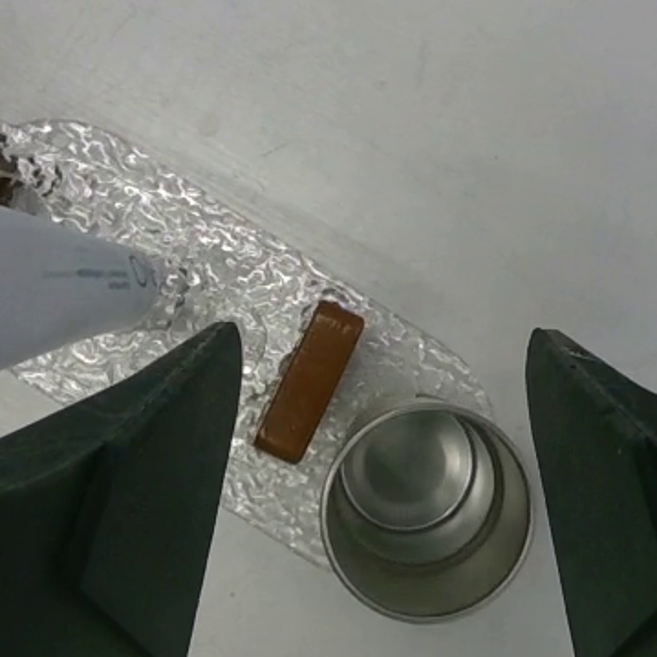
In this photo, of the brown block near (323, 352) and the pale toothpaste tube, the more distant one is the brown block.
In real life, the brown block near (323, 352) is about 2 inches long.
